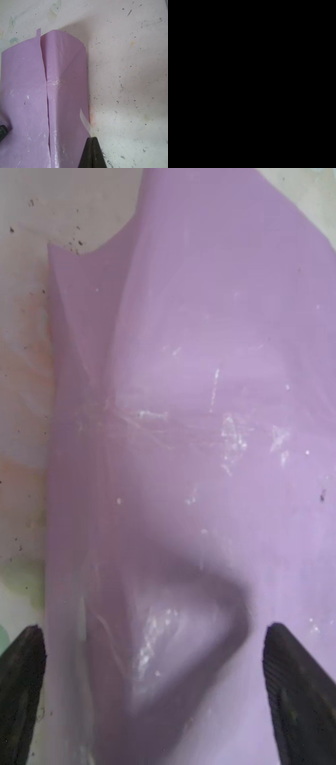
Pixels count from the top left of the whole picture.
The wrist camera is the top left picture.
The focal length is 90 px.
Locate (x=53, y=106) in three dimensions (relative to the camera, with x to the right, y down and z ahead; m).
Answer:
(-0.037, 0.026, 0.119)

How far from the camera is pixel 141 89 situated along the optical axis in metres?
0.141

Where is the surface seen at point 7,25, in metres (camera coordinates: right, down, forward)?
(-0.261, -0.189, 0.362)

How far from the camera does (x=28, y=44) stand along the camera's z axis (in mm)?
151

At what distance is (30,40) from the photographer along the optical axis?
0.149 meters

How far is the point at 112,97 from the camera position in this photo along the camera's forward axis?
161 mm

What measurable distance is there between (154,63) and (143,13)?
79mm

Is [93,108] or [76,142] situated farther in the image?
[93,108]

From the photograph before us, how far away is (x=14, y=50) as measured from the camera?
169mm

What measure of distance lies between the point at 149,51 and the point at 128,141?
0.452 feet

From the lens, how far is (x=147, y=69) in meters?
0.139

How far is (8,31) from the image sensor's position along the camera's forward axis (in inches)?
14.00

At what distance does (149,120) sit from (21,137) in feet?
0.643

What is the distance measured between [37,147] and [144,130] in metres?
0.155

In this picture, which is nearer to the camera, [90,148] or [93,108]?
[90,148]

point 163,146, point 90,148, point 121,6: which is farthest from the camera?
point 121,6

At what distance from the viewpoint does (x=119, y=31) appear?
0.166 meters

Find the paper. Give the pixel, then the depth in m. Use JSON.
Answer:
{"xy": [25, 87], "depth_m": 0.145}
